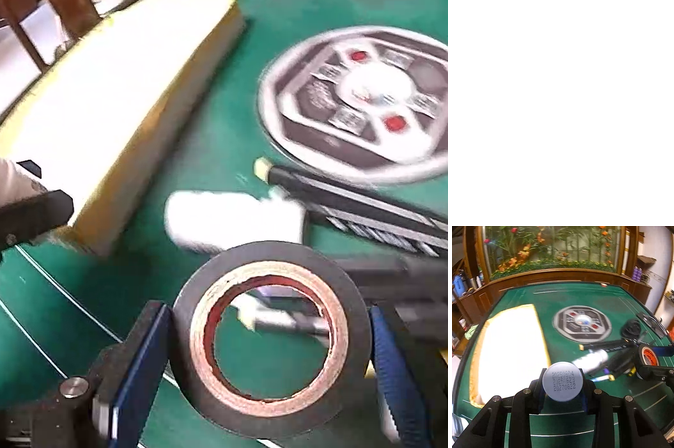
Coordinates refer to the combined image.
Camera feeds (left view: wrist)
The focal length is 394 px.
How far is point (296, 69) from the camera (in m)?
0.335
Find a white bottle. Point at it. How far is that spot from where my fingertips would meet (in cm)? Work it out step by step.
Where the fingertips would meet: pixel (273, 313), depth ≈ 12.9 cm
White bottle: pixel (233, 215), depth ≈ 22.3 cm
Forward = object depth - fingertip depth = 22.3 - 12.9 = 9.4 cm
Right of the fingertips ≈ -2.2 cm
Down from the fingertips ≈ -3.0 cm
Straight-line distance = sqrt(forward^2 + right^2 + down^2) = sqrt(9.4^2 + (-2.2)^2 + (-3.0)^2) = 10.1 cm
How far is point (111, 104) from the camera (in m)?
0.296
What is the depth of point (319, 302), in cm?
11.6
